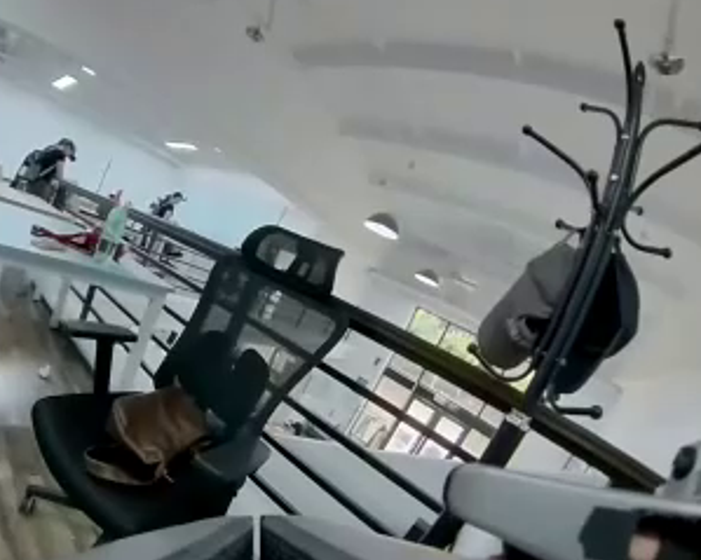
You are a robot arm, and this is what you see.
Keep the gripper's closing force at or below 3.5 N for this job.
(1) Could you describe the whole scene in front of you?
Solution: I see a bright, white-walled office at a tilt, with a black mesh chair holding a brown leather-look bag beside a dark railing. A black coat stand with hats or similar items hanging on it is on the right, and a white table with a greenish bottle is on the left. Farther back there are dark figures near the railing, hanging lamps and large windows.
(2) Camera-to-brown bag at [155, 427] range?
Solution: ~76.4 cm
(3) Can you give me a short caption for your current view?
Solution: Tilted view of a bright, railed office
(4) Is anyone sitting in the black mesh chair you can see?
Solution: No, nobody is sitting in that chair.
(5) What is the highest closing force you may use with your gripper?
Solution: I may use a closing force of up to 3.5 N.
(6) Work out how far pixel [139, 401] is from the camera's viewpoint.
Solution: ~77.4 cm
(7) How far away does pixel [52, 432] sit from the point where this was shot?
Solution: ~58.0 cm
